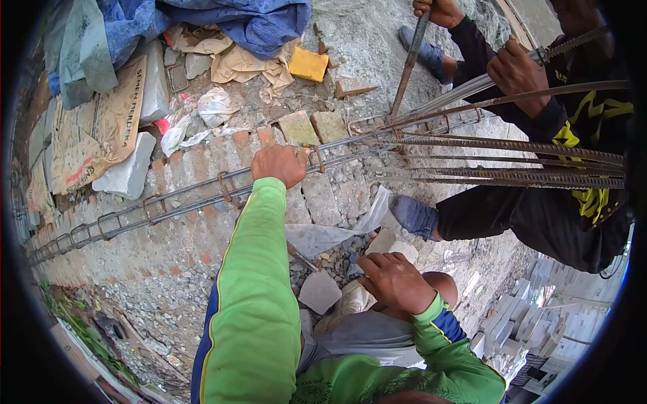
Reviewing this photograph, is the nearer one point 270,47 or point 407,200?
point 270,47

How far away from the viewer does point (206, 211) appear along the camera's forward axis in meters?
0.472

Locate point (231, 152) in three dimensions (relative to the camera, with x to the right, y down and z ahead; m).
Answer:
(-0.237, -0.045, 0.496)

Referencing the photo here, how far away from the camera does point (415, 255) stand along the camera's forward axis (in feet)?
2.098

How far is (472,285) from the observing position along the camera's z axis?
0.796 m

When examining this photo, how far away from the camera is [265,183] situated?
35.5 centimetres

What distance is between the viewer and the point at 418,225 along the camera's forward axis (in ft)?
1.991

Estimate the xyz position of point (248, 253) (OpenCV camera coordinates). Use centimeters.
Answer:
(-8.6, 9.5, 21.0)

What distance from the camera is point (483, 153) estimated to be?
2.436 feet

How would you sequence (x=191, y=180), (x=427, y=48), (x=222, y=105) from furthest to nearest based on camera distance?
(x=427, y=48) → (x=222, y=105) → (x=191, y=180)

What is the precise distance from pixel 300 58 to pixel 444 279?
2.208ft

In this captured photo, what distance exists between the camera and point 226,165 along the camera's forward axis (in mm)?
490

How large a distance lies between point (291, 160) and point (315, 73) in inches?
11.92

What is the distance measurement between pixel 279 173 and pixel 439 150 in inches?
22.32

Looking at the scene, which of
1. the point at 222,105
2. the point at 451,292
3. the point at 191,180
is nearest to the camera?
the point at 451,292

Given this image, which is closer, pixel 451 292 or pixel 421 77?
pixel 451 292

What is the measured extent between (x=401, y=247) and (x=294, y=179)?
40.9 centimetres

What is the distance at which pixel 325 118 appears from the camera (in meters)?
0.569

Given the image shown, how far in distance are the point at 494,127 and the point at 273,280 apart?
1.138 metres

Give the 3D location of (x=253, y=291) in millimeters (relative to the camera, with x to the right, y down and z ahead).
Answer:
(-70, 121, 172)

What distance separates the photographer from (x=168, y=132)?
0.441 metres

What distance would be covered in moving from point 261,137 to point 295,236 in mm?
276

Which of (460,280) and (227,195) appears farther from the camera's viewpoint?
(460,280)
